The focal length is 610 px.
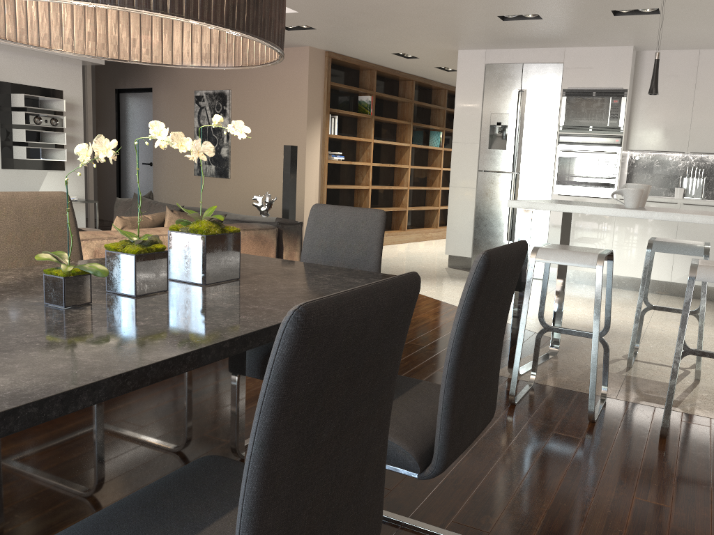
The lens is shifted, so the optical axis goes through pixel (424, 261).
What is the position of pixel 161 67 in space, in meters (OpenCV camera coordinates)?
(-3.81, -2.81, 8.90)

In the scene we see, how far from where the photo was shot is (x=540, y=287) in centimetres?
637

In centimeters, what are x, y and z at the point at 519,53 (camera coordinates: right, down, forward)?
(104, -227, 667)

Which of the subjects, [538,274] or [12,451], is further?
[538,274]

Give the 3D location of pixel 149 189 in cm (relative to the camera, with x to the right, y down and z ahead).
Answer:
(-422, -110, 941)

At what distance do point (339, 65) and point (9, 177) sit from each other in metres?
4.02

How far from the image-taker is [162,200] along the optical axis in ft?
30.1

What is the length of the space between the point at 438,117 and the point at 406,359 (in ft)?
22.6

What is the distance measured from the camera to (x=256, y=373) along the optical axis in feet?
7.18

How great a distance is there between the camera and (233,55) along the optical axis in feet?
5.60

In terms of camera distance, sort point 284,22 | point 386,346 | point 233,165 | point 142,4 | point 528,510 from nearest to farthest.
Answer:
point 386,346 < point 142,4 < point 284,22 < point 528,510 < point 233,165

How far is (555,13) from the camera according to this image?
5.15m

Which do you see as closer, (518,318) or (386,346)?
(386,346)

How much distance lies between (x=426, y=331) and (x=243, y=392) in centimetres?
237

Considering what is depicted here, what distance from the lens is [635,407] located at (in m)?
3.13

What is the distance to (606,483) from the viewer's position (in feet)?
7.65

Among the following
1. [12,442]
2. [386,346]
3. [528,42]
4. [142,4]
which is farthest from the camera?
[528,42]

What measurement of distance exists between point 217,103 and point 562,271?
6.06 meters

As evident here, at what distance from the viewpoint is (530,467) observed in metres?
2.42

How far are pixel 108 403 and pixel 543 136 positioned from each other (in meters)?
5.77

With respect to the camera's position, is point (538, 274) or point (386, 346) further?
point (538, 274)

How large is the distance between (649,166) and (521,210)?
4.03m

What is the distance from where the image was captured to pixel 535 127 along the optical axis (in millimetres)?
6694
